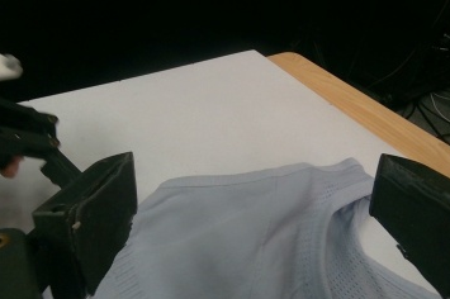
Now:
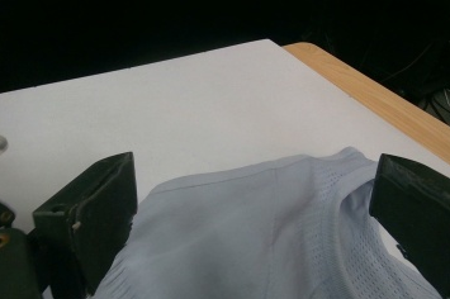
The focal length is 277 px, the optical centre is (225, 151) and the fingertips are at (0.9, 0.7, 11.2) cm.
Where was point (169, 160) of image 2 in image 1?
[163, 166]
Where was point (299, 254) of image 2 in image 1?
[288, 255]
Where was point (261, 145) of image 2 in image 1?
[247, 153]
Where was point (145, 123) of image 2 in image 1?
[139, 132]
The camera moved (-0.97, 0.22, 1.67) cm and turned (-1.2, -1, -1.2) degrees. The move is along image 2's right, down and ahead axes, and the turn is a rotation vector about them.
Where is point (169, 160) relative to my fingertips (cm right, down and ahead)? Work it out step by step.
Same point in image 1: (163, 166)
Lens distortion: small
With the camera's turn undone = (163, 166) rotated by (1.2, 1, 1.2) degrees = (168, 159)
Parallax in x = 168 − 169 = -1 px, too small to triangulate
Estimated depth ≈ 28.3 cm
Right of the camera = (x − centre x) × depth / focal length = (169 − 225) × 28.3 / 277 = -5.7 cm
Down from the camera = (y − centre y) × depth / focal length = (160 − 151) × 28.3 / 277 = 0.9 cm
From the fingertips = (right, down, depth) − fingertips = (-5.7, 0.9, 28.3) − (0.9, 0.7, 11.2) = (-6.6, 0.2, 17.1) cm
Between the fingers? no
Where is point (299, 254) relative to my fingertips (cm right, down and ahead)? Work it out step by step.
Same point in image 1: (288, 255)
Lens distortion: small
With the camera's turn undone = (288, 255) rotated by (1.2, 1, 1.2) degrees = (290, 250)
Parallax in x = 290 − 299 = -9 px, too small to triangulate
Estimated depth ≈ 21.4 cm
Right of the camera = (x − centre x) × depth / focal length = (299 − 225) × 21.4 / 277 = 5.7 cm
Down from the camera = (y − centre y) × depth / focal length = (254 − 151) × 21.4 / 277 = 8.0 cm
From the fingertips = (right, down, depth) − fingertips = (5.7, 8.0, 21.4) − (0.9, 0.7, 11.2) = (4.8, 7.3, 10.2) cm
Between the fingers? no
